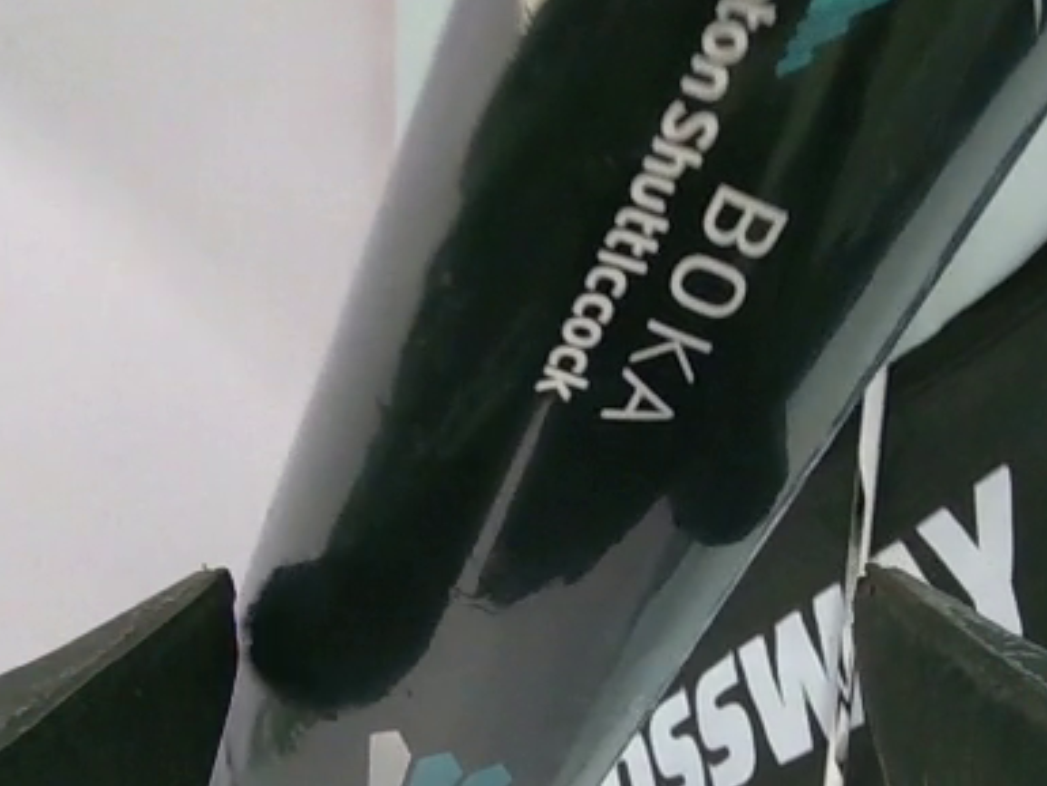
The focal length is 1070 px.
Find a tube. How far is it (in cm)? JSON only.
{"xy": [762, 33], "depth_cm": 9.6}
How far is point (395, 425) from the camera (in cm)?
11.9
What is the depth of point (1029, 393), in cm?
33.5
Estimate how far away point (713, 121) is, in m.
0.10
